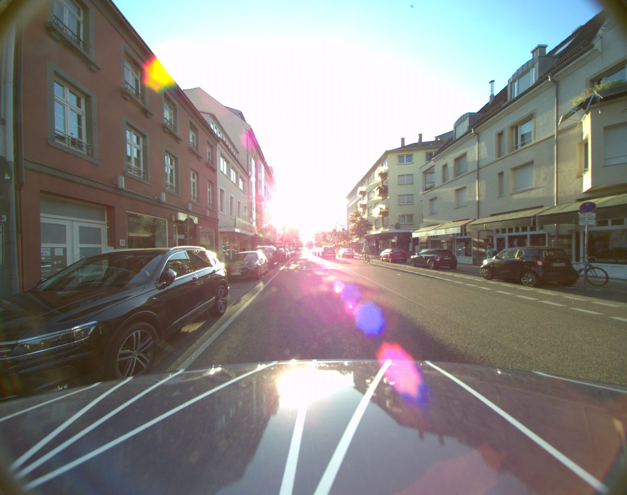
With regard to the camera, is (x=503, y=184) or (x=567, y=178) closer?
(x=567, y=178)

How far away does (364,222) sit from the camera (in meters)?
34.5

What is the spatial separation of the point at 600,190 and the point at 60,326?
16929 millimetres

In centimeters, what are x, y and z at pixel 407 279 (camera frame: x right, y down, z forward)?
(451, 143, 1066)

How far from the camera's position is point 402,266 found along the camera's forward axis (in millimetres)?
18135

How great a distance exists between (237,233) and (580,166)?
21.2m

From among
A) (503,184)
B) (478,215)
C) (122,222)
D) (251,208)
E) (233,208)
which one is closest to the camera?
(122,222)

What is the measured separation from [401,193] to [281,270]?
25826 mm

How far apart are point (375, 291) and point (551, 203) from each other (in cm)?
1199

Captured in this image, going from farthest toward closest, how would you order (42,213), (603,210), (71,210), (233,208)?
1. (233,208)
2. (603,210)
3. (71,210)
4. (42,213)

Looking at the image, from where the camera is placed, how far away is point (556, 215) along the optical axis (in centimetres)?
1060

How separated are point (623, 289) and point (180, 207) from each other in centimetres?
1934

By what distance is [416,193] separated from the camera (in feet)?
109

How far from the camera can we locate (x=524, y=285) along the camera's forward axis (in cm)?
867

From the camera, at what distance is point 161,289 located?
3.14 metres

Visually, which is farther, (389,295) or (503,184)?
(503,184)

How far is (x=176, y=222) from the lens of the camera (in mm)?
11266

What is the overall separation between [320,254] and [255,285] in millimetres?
21695

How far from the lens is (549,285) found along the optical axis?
9.16 m

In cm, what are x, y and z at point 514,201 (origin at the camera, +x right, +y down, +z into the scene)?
(1268, -308, 1398)

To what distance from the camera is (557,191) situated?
11495mm

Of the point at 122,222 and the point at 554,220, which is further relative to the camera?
the point at 554,220

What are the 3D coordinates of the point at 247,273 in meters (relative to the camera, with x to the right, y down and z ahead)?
(-3.19, 1.13, 10.42)
